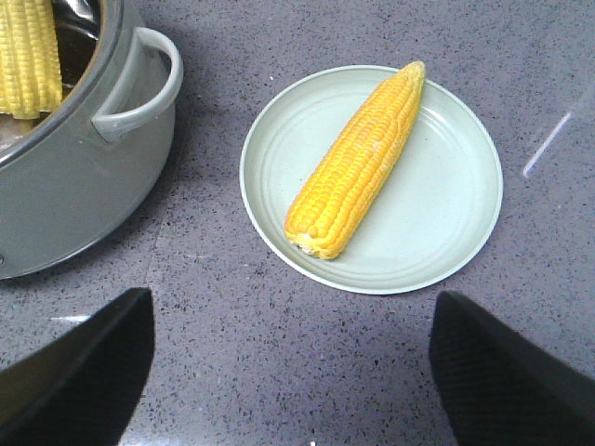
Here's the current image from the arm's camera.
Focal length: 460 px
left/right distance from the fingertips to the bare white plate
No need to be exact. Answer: Right by 0.10 metres
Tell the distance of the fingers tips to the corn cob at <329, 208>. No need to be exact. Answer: Roughly 0.19 metres
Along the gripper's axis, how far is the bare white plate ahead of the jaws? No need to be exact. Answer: Roughly 0.22 metres
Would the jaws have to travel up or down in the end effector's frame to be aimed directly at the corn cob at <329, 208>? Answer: Down
